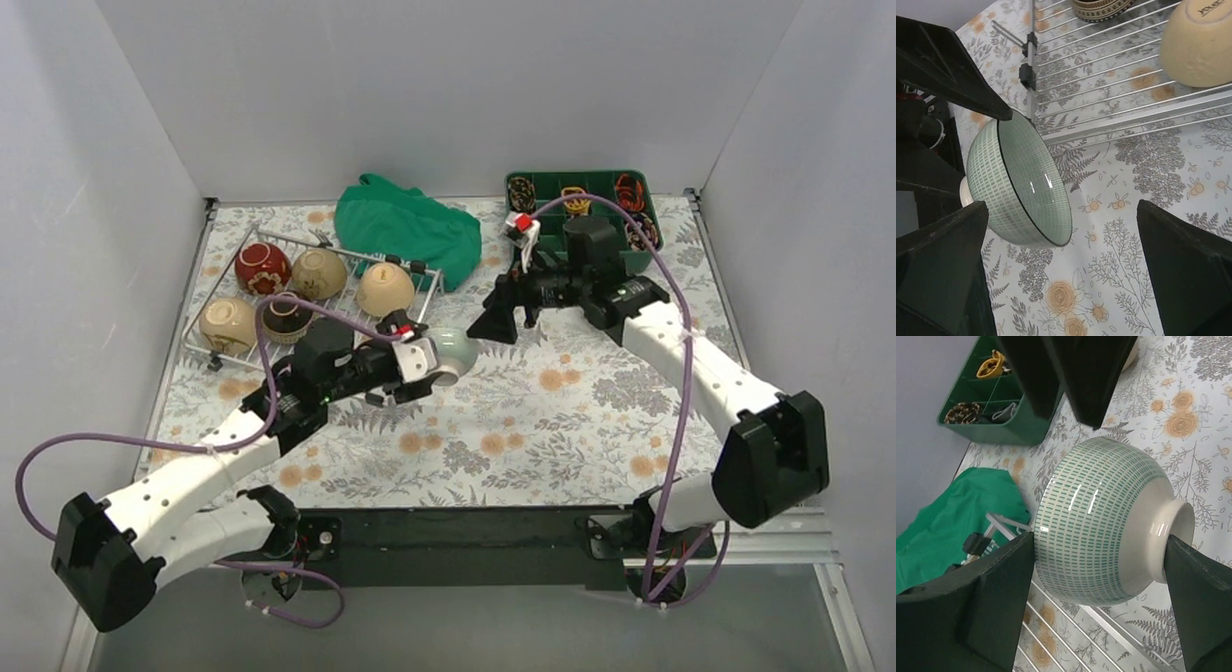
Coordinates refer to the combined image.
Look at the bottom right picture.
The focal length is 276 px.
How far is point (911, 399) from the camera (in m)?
0.53
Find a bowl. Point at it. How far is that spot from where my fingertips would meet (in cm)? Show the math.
Where the fingertips would meet: pixel (1098, 539), depth ≈ 14.9 cm
Bowl: pixel (1100, 522), depth ≈ 13.2 cm
Ahead = object depth - fingertip depth = 13.2 - 14.9 = -1.7 cm
Right of the fingertips ≈ 0.1 cm
Down from the fingertips ≈ -1.0 cm
Straight-line distance = √(ahead² + right² + down²) = √((-1.7)² + 0.1² + (-1.0)²) = 2.0 cm
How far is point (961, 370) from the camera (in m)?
0.57
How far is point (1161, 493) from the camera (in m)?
0.15
